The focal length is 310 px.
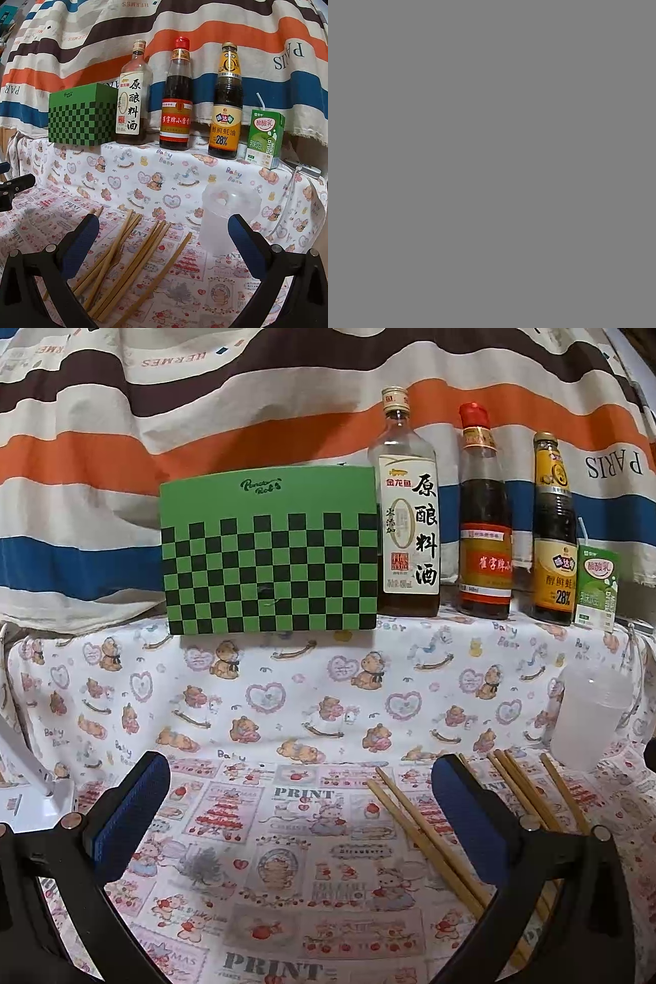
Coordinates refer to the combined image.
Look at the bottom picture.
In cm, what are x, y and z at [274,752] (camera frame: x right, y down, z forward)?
(-5.4, 9.8, 30.4)

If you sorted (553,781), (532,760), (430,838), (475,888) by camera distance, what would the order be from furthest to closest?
(532,760) > (553,781) > (430,838) > (475,888)

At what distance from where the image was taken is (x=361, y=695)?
11.48 inches

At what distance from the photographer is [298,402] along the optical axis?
0.847ft

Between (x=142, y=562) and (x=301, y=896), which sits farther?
(x=142, y=562)

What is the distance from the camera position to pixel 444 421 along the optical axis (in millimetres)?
262

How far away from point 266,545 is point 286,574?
0.089ft

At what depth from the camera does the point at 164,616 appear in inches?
12.28

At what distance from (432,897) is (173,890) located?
172 millimetres

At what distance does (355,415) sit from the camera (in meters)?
0.312

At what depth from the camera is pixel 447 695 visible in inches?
11.65

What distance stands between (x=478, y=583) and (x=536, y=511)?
139 mm

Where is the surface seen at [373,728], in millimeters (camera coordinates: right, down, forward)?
(46, 72, 302)

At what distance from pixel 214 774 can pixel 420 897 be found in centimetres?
22.2

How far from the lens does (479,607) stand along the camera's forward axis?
0.309 metres

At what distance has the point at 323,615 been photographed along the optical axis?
0.803 feet

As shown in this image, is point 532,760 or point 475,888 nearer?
point 475,888
